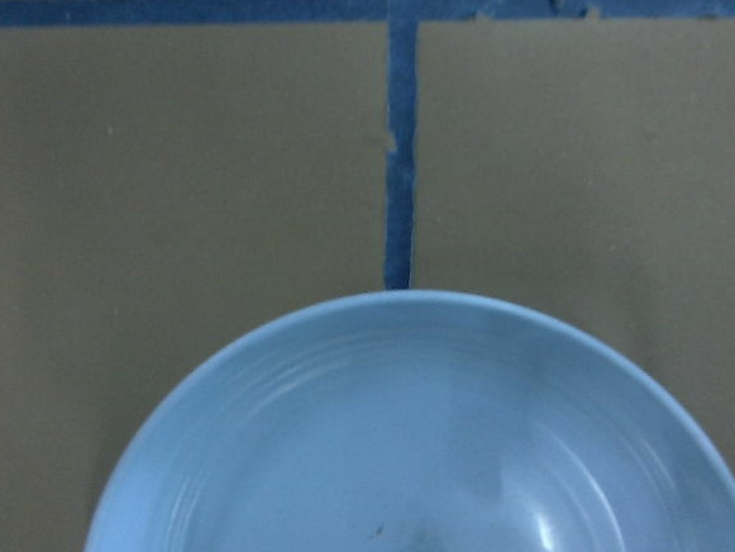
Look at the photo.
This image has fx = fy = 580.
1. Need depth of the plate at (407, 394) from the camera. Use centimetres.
18.5 cm
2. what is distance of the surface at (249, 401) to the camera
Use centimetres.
17.8 cm
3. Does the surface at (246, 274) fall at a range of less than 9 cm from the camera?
Nope
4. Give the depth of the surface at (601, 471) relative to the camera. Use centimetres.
18.1 cm
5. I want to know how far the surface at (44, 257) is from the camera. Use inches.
7.4 in
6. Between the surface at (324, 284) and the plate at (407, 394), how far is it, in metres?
0.044 m
